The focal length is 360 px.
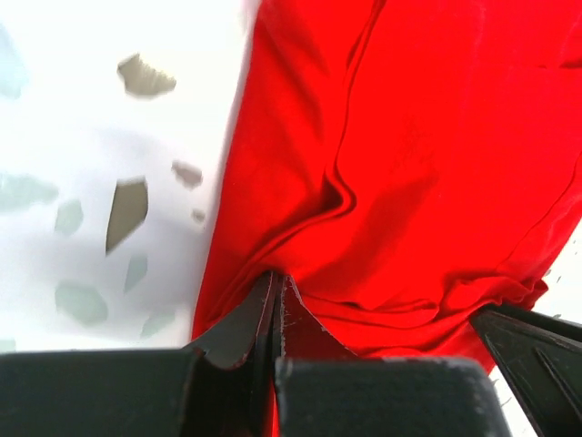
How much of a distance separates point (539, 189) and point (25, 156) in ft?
0.818

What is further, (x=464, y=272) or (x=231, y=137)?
(x=464, y=272)

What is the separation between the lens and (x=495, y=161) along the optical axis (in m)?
0.187

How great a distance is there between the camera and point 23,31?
84 millimetres

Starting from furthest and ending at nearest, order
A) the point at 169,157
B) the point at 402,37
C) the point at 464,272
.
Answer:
the point at 464,272
the point at 402,37
the point at 169,157

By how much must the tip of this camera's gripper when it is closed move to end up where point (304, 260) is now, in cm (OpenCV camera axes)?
(1.1, -0.7, 0.5)

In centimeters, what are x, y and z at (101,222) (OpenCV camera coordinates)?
(-6.1, 0.0, 11.1)

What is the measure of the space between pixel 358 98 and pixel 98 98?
0.091 m

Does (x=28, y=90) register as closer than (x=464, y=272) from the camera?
Yes

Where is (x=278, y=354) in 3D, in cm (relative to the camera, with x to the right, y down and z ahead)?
(-0.4, 2.7, 7.1)

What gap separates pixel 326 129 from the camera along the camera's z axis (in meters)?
0.132

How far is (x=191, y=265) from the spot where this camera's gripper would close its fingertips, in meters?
0.036

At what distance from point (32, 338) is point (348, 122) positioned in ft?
0.442

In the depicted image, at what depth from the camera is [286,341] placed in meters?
0.079

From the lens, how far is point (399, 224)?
0.168 m

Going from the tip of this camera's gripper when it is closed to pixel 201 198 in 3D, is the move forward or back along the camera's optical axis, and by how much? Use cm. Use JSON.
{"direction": "back", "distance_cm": 2.6}

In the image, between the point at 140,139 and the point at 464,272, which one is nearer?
the point at 140,139

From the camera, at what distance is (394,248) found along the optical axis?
6.69 inches

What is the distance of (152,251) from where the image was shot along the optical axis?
122 mm

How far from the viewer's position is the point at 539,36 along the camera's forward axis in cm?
16.2

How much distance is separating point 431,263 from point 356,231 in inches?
2.41

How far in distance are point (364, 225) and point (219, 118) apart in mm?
83

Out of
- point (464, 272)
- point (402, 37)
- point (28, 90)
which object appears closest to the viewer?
point (28, 90)

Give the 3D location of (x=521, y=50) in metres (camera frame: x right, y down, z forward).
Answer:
(0.103, -0.078, 0.161)

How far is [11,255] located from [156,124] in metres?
0.057

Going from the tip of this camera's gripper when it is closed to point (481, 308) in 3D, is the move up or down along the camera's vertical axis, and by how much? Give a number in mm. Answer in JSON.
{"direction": "down", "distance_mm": 34}

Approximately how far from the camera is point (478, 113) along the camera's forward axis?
0.167 meters
